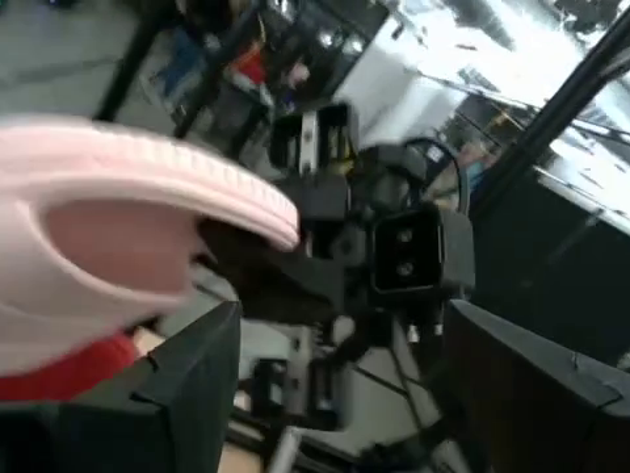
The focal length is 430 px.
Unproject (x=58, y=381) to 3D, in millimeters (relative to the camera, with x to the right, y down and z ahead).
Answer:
(-328, 185, 530)

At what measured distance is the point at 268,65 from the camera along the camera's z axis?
12.826 feet

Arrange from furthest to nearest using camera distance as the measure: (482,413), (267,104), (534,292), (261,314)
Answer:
(267,104) > (534,292) > (261,314) > (482,413)

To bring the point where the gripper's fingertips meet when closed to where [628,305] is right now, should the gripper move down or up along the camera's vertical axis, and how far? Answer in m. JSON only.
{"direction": "down", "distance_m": 0.370}

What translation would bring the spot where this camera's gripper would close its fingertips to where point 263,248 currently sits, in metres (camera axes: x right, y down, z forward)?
(-0.030, -0.015, 0.075)

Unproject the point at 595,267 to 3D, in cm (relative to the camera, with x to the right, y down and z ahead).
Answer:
(178.1, 19.7, 272.4)

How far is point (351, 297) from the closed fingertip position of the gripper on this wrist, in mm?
135

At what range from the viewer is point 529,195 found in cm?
356.5

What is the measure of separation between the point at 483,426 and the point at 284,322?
0.490 feet

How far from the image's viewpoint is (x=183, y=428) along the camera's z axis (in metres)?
0.07

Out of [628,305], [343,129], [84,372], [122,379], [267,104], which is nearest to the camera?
[122,379]

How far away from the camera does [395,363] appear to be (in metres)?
3.44

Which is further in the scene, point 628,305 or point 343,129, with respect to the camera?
point 628,305

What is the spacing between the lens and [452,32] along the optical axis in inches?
181.32

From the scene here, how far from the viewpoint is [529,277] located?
3069 millimetres

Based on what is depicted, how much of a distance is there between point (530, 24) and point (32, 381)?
15.665ft

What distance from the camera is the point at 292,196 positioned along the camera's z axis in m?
0.23

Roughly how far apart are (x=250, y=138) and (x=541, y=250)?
2529 millimetres

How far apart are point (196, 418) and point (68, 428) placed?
0.114 feet

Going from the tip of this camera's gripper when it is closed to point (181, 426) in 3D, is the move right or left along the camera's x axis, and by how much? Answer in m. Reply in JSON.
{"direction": "left", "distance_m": 0.028}

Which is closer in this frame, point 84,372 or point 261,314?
point 261,314

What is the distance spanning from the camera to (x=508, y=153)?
604 millimetres

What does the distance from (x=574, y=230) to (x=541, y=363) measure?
3456mm

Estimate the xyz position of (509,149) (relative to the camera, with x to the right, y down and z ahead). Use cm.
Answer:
(27.4, -12.3, 60.4)

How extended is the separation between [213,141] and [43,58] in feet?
5.82

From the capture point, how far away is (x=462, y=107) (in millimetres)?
4852

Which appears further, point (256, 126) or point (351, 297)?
point (256, 126)
